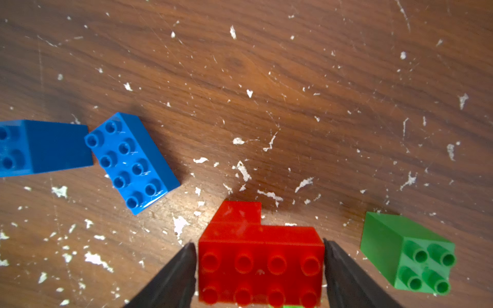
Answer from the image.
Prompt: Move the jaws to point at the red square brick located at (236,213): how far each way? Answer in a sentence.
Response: To face the red square brick located at (236,213) head-on, the hand should translate 1.3 centimetres to the left and 0.2 centimetres up.

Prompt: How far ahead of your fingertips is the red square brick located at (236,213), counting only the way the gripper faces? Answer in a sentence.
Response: Along the tool axis, the red square brick located at (236,213) sits beyond the tool tip by 2.7 centimetres.

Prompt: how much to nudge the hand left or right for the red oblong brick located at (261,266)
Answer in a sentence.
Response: Relative to the jaws, the side-to-side position of the red oblong brick located at (261,266) is 0.3 centimetres to the right.

